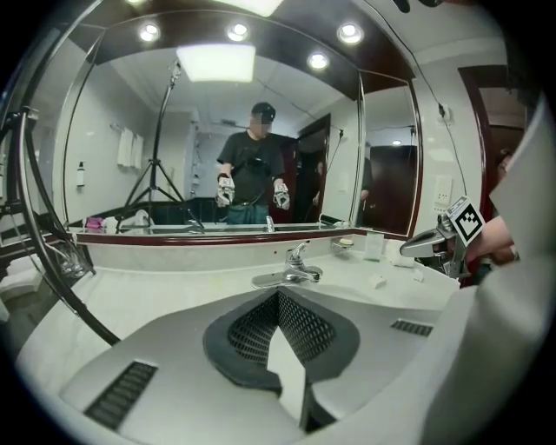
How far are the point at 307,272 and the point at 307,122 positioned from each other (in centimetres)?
181.6

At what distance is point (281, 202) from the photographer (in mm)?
940

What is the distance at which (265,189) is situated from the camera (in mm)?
1114

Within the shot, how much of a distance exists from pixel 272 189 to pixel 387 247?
3.130ft

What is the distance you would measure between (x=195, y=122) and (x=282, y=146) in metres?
1.254

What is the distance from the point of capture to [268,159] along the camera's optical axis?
3.423ft

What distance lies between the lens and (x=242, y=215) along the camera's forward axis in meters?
1.106

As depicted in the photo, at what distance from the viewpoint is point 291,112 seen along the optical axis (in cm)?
142.3

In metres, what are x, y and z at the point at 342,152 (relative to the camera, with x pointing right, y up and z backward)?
(0.591, 0.600, -1.005)

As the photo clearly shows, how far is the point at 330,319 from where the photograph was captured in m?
0.060

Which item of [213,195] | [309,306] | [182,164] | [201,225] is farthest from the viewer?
[213,195]

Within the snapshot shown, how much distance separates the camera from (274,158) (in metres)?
1.065

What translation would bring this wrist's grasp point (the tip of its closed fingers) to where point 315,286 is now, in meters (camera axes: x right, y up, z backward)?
(0.124, -0.164, -0.286)

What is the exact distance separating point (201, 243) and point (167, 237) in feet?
0.376

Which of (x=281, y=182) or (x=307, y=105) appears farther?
(x=307, y=105)

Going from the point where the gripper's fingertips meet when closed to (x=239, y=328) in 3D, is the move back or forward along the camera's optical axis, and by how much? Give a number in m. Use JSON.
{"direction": "back", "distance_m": 0.046}

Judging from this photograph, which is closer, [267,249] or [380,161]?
[267,249]

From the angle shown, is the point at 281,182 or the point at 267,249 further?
the point at 281,182

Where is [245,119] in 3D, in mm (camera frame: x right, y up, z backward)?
(-437, 1465, -1596)

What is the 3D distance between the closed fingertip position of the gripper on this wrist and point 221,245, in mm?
352

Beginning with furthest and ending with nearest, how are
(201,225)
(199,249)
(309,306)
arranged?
(201,225), (199,249), (309,306)

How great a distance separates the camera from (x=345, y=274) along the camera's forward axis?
1.525ft

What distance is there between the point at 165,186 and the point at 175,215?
1.310 feet

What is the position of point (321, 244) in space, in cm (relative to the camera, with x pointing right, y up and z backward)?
(21.4, -11.2, -58.1)

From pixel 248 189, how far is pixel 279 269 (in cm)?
77.0

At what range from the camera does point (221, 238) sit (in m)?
0.406

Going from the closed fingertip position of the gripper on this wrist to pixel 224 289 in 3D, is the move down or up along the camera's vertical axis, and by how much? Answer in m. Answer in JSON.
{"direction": "down", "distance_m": 0.149}
